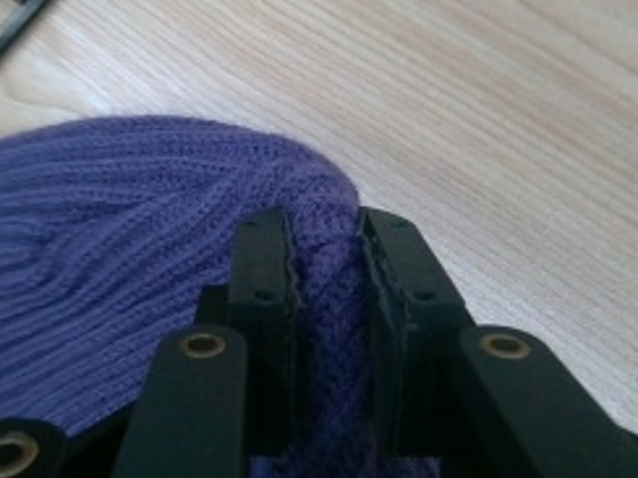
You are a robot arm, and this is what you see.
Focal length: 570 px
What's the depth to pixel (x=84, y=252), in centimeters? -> 13.3 centimeters.
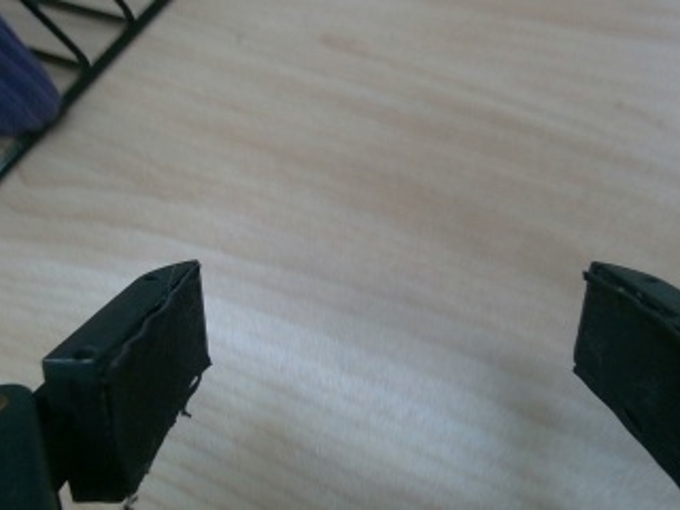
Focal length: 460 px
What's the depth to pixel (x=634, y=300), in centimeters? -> 7.8 centimeters.
